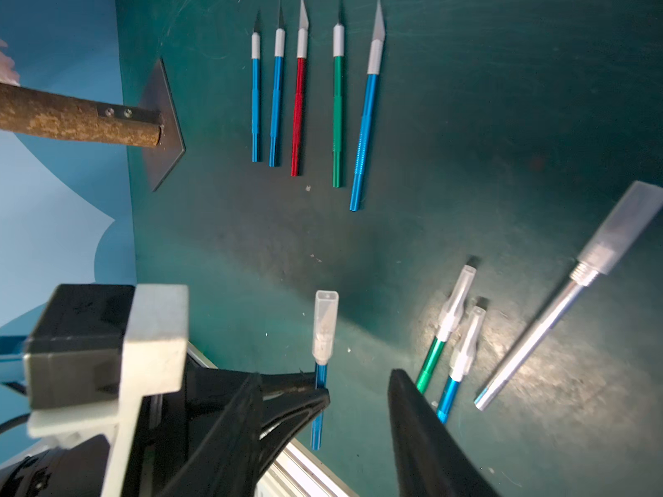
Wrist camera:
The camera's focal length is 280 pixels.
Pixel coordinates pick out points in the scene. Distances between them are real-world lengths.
Work out how far pixel (368, 177) is from pixel (99, 417).
=> distance from pixel (368, 177) to pixel (99, 417) is roughly 19.1 centimetres
Pixel (61, 239) is how far from the camera?
=> Pixel (61, 239) is at a depth of 50.7 centimetres.
What depth would a depth sensor at the camera report for pixel (368, 177)?
=> The distance between the lens and pixel (368, 177) is 21.3 centimetres.
Which has the larger distance to the camera, pixel (99, 417) or pixel (630, 375)?
=> Out of pixel (99, 417) and pixel (630, 375), the one further from the camera is pixel (630, 375).
what is distance of pixel (527, 80) to the camera
=> From the lens, pixel (527, 80) is about 14.8 centimetres away.
